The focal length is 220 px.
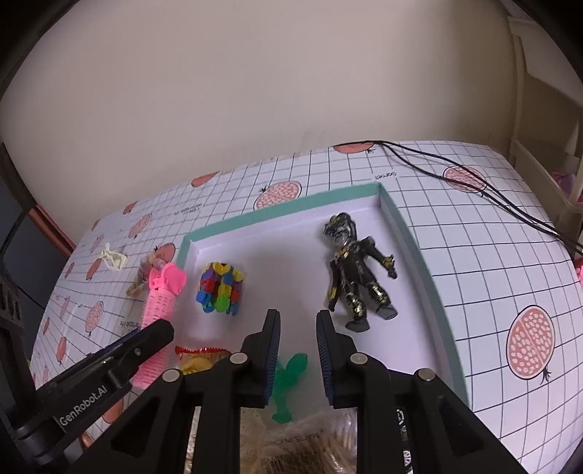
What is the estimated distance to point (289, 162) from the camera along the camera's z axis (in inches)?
13.56

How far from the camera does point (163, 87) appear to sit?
301mm

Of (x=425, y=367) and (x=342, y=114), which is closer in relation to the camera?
(x=425, y=367)

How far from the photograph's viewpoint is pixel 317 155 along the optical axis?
0.334 metres

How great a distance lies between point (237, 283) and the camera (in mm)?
193

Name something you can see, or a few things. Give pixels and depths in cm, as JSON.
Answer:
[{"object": "green toy", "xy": [290, 379], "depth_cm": 14.0}, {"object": "roller", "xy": [160, 303], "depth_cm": 15.3}, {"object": "multicoloured block toy", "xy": [220, 292], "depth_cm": 17.7}]

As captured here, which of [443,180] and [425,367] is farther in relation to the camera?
[443,180]

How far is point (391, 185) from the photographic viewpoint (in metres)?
0.246

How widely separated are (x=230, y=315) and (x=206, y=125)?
38.2cm

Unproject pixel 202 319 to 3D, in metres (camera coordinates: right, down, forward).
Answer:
(-0.092, 0.061, 0.203)

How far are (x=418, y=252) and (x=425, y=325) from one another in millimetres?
56

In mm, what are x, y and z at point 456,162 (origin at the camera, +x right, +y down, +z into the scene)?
(233, -138, 241)

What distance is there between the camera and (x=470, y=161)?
0.235m

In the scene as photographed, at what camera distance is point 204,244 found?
25.8 centimetres

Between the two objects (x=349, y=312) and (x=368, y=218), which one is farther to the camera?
(x=368, y=218)

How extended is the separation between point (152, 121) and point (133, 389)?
0.515 metres

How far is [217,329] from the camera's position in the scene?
0.191 meters

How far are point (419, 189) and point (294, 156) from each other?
211 millimetres
